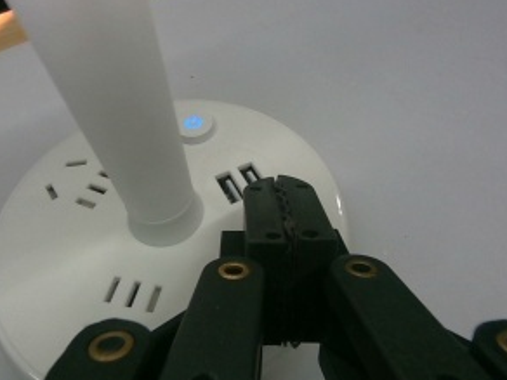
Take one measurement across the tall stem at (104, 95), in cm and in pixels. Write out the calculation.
Actual size ~ 1.8 cm
Endpoints: (73, 113), (162, 62)
Size in the image = sqrt((162 - 73)**2 + (113 - 62)**2) = 103 px
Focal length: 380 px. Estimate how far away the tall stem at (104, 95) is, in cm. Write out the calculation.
Depth = focal length * actual size / size in the image = 380 * 1.8 / 103 = 6.6 cm
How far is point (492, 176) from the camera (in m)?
0.16
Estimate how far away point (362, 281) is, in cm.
6.8
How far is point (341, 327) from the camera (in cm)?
6.8
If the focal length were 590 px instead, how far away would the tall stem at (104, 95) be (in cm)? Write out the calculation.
Depth = focal length * actual size / size in the image = 590 * 1.8 / 103 = 10.3 cm
